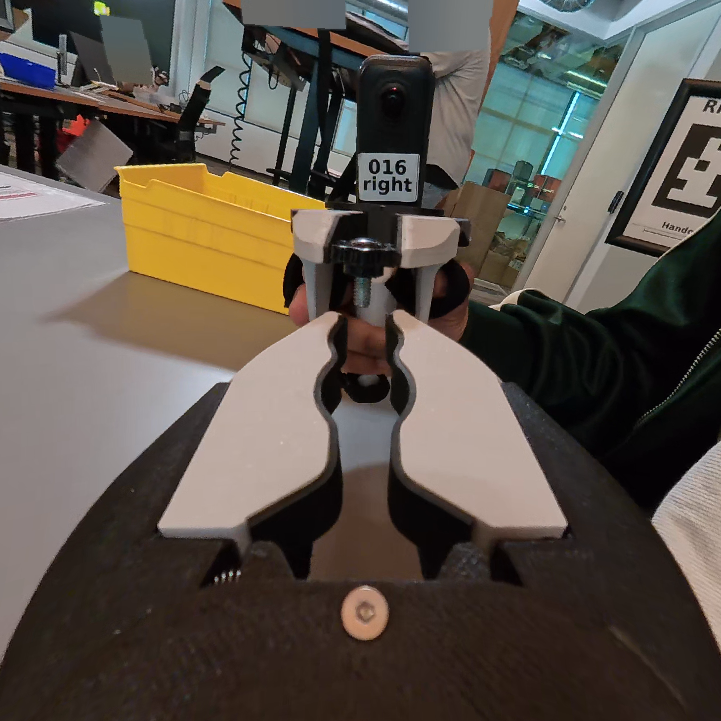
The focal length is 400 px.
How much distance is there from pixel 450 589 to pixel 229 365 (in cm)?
30.0

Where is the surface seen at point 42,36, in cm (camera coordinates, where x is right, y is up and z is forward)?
(-344.3, 353.9, 426.4)

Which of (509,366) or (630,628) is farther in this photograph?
(509,366)

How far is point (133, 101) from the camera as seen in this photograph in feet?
11.337

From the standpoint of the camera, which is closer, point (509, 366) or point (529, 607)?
point (529, 607)

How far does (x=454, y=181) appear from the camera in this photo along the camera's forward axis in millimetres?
1939

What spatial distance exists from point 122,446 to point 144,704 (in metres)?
0.214

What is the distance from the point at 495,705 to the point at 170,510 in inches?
2.11

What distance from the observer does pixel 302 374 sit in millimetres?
97

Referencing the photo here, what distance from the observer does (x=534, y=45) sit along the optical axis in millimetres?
4336

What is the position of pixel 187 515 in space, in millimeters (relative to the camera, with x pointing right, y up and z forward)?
(-28, -25, 68)

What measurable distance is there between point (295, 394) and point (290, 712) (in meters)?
0.056

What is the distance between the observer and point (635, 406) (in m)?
0.293

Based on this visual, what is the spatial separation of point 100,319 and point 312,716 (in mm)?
359

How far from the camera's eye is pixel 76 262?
40.9cm

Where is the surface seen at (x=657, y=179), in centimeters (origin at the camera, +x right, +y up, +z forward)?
(58.2, 35.8, 74.5)

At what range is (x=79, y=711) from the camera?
45mm

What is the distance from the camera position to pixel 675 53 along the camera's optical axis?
2.545m

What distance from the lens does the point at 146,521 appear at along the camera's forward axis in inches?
2.64

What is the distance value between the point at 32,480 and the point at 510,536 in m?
0.226
